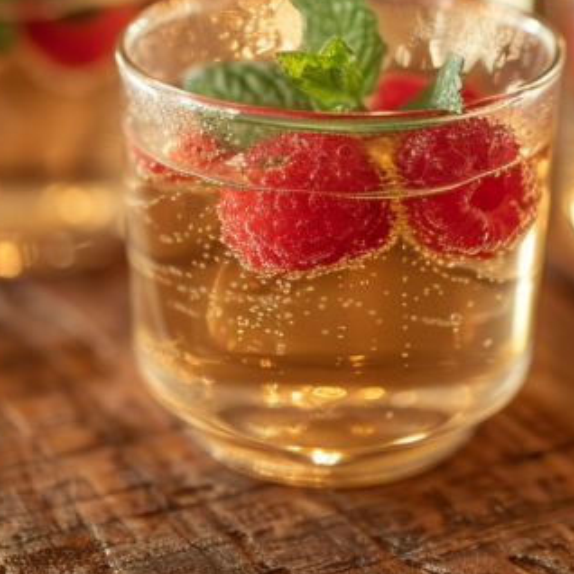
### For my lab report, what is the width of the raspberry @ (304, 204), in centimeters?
2.6 centimeters

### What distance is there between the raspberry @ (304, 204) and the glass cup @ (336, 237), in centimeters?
0.8 centimeters

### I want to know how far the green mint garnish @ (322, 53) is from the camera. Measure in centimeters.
36.5 centimeters

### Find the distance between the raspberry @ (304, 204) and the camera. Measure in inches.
13.7 inches

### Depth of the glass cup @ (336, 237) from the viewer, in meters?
0.351 meters

